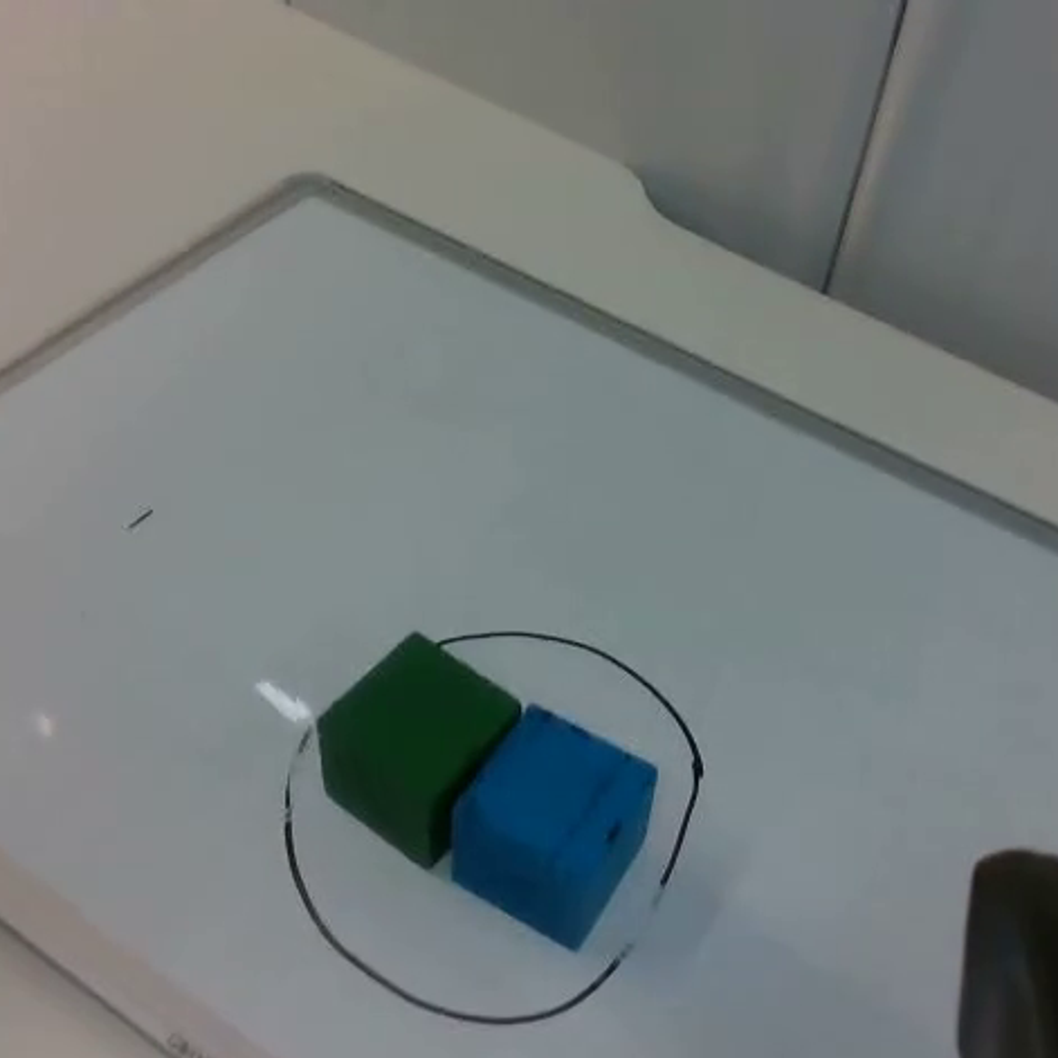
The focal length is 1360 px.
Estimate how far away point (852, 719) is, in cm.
52.4
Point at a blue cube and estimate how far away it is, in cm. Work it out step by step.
Location: (551, 821)
Edges: (499, 908), (598, 740)
Apparent size = sqrt((598 - 499)**2 + (908 - 740)**2) = 195 px
Real size ~ 6.5 cm
Depth = focal length * real size / apparent size = 1360 * 6.5 / 195 = 45.3 cm
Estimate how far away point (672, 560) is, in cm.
57.1
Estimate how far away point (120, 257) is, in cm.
68.2
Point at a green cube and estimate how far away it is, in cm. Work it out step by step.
Location: (405, 740)
Edges: (360, 819), (463, 664)
Apparent size = sqrt((463 - 360)**2 + (819 - 664)**2) = 186 px
Real size ~ 6.4 cm
Depth = focal length * real size / apparent size = 1360 * 6.4 / 186 = 46.8 cm
